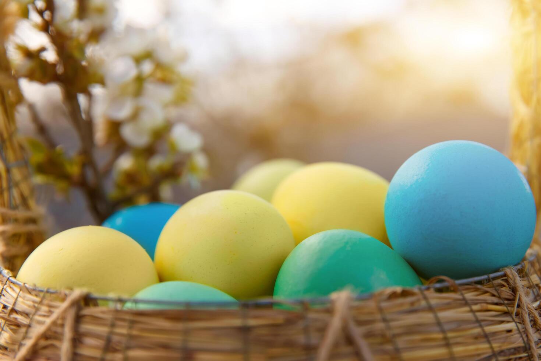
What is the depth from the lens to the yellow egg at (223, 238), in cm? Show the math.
Edges: (156, 244), (294, 244)
Actual size across the view ~ 4.5 cm
Size in pixels = 294 - 156 = 138 px
Focal length ~ 760 px
Depth = focal length * actual size / size in pixels = 760 * 4.5 / 138 = 24.8 cm
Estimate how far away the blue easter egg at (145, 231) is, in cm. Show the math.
Edges: (102, 224), (153, 260)
Actual size across the view ~ 2.4 cm
Size in pixels = sqrt((153 - 102)**2 + (260 - 224)**2) = 62 px
Depth = focal length * actual size / size in pixels = 760 * 2.4 / 62 = 29.4 cm
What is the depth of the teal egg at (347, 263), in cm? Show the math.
Edges: (273, 292), (421, 280)
Actual size across the view ~ 4.4 cm
Size in pixels = sqrt((421 - 273)**2 + (292 - 280)**2) = 148 px
Depth = focal length * actual size / size in pixels = 760 * 4.4 / 148 = 22.6 cm
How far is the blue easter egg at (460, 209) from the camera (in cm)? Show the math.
Edges: (384, 209), (536, 209)
Actual size across the view ~ 4.6 cm
Size in pixels = 536 - 384 = 152 px
Depth = focal length * actual size / size in pixels = 760 * 4.6 / 152 = 23.0 cm
